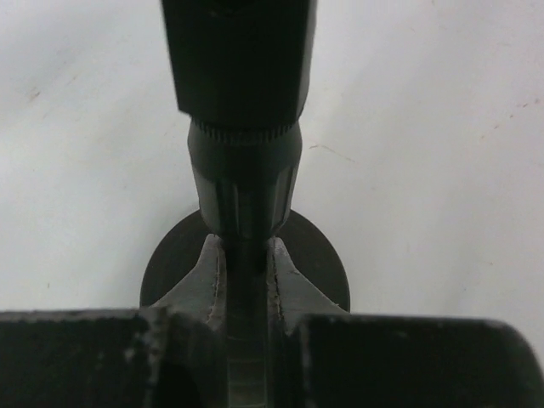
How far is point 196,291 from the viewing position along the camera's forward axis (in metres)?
0.089

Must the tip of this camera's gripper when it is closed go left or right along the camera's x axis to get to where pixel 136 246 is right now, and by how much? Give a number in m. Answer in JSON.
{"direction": "left", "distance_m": 0.070}

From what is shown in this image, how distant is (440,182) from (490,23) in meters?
0.169

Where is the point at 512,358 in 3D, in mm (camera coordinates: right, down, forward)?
(21, 14, 33)

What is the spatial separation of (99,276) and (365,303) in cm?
14.8

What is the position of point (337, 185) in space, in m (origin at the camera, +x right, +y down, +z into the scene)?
(0.041, -0.011, 0.233)

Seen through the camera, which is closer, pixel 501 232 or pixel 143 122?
pixel 501 232

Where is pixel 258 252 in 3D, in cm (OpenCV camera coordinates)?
(-0.4, 1.5, 10.9)

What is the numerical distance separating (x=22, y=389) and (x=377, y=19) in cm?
34.1

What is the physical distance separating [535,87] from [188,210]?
26.7cm

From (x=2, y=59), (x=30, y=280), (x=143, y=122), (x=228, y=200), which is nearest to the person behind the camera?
(x=228, y=200)

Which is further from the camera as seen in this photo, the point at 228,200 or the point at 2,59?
the point at 2,59

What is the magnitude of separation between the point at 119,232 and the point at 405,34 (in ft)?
0.869

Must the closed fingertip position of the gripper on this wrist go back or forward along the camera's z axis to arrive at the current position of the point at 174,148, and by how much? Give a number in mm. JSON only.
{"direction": "forward", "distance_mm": 91}

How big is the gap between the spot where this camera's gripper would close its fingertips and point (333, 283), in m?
0.060

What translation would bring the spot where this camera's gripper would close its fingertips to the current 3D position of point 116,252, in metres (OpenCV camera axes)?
(-0.081, 0.010, 0.058)

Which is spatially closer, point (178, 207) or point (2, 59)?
point (178, 207)

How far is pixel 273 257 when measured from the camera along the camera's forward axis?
0.117m

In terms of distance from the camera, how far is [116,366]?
0.099ft

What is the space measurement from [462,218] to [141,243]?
0.192 m

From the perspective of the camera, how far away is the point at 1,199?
21.8cm

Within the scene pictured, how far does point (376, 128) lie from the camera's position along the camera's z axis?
254mm

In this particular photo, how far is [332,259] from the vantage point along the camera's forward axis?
194mm

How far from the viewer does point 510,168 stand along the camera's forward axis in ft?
0.801

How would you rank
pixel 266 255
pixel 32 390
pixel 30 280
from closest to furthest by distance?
1. pixel 32 390
2. pixel 266 255
3. pixel 30 280

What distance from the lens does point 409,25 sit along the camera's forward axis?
30.5 cm

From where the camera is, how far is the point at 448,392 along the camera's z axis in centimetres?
3.1
